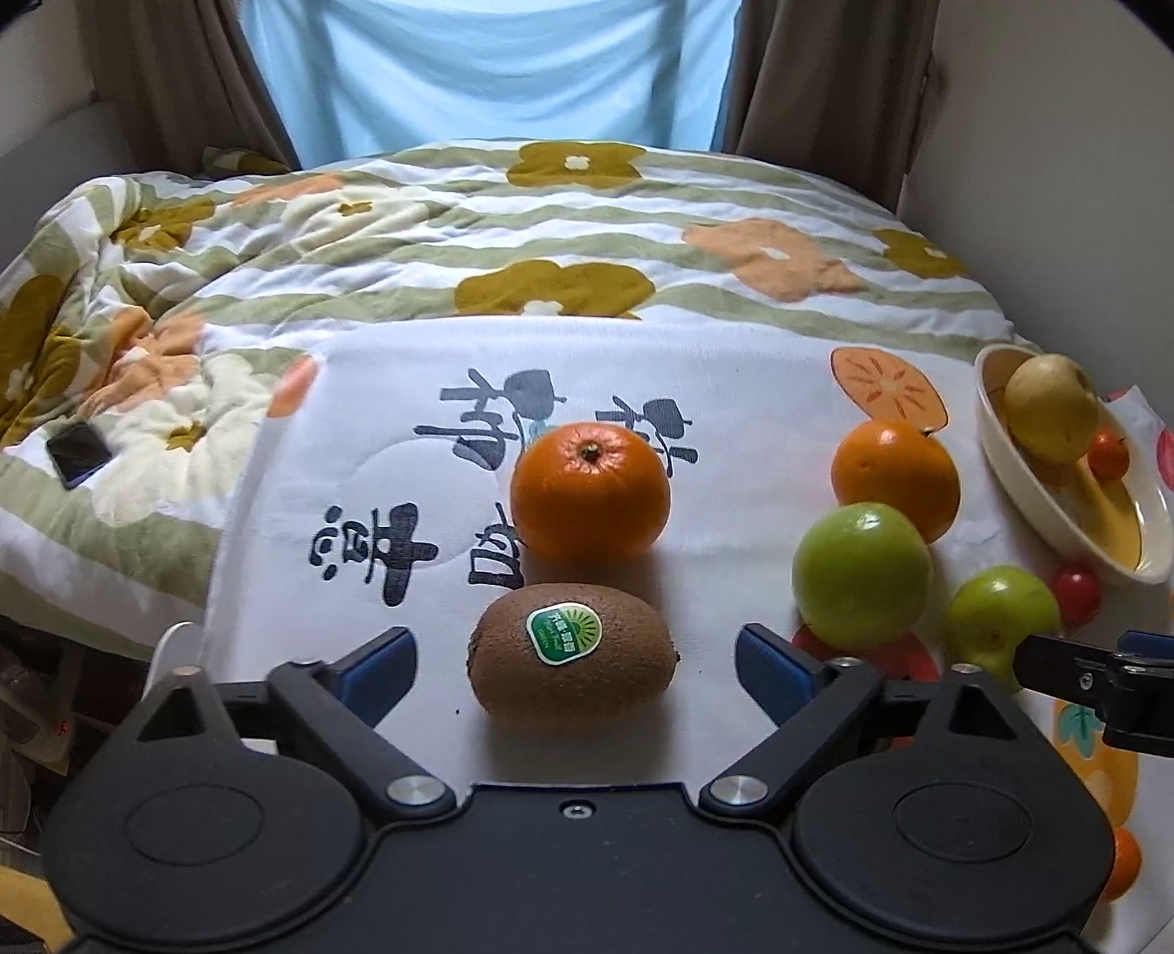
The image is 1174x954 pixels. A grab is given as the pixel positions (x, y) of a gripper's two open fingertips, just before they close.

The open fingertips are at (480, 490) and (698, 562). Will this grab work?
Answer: Yes

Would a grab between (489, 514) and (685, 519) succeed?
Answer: Yes

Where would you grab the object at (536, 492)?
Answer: [[486, 503], [691, 526]]

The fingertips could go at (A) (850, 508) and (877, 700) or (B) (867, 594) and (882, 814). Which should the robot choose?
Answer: A

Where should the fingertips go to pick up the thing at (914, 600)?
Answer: [[783, 527], [894, 677]]

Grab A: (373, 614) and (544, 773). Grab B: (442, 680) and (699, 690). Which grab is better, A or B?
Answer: B

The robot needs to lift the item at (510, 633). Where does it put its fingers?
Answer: [[474, 605], [674, 737]]

